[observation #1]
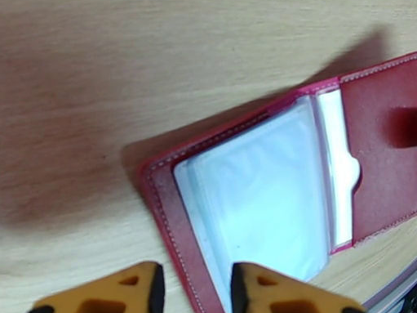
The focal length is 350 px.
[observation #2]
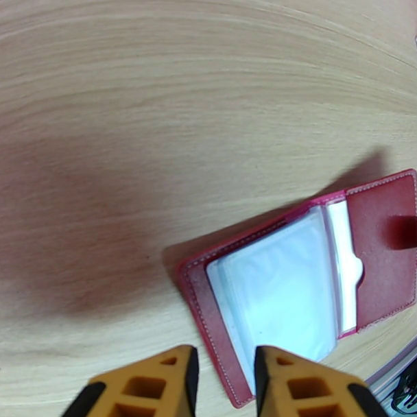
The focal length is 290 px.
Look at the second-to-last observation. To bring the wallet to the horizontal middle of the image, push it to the left.
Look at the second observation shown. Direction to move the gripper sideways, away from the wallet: left.
